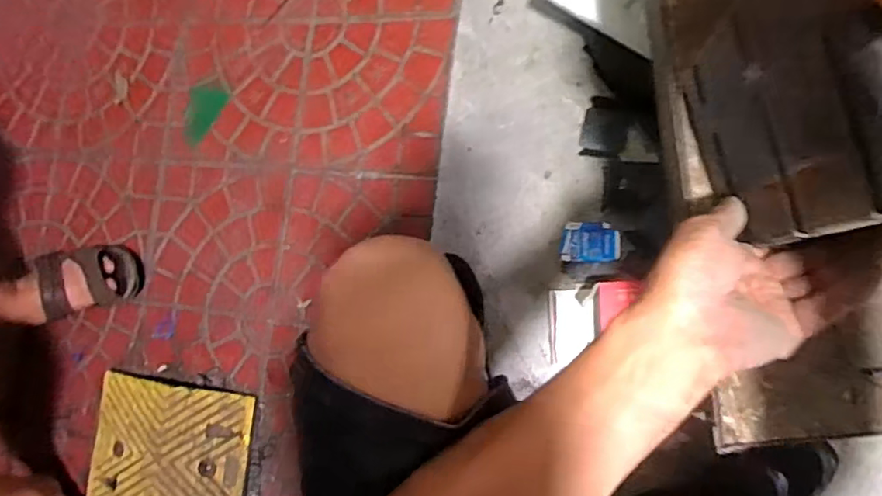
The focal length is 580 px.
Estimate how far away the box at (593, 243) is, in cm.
82.6
